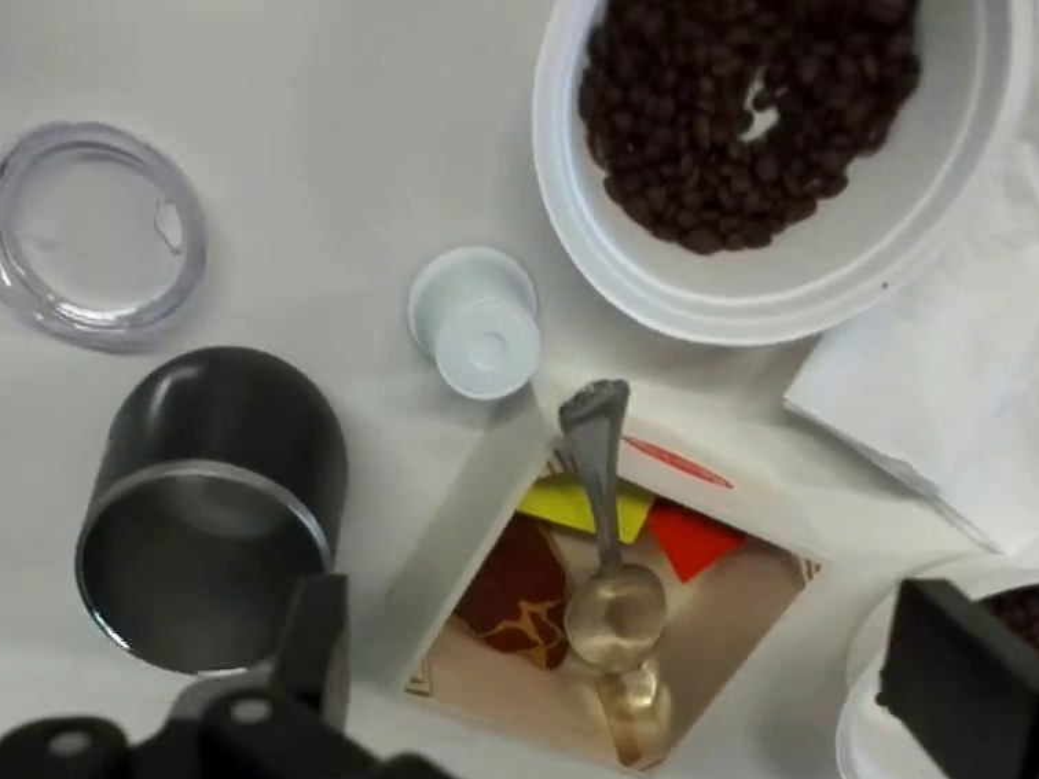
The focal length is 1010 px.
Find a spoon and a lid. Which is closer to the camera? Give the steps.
Spoon: at (616, 613), depth ≈ 45.2 cm
Lid: at (84, 217), depth ≈ 36.6 cm
Depths: 36.6 < 45.2
Closer: lid
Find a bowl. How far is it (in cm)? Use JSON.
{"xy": [751, 297], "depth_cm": 35.5}
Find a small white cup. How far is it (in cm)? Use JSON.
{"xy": [476, 304], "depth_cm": 34.8}
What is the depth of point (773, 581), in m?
0.42
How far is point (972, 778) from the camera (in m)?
0.14
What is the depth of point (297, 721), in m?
0.11
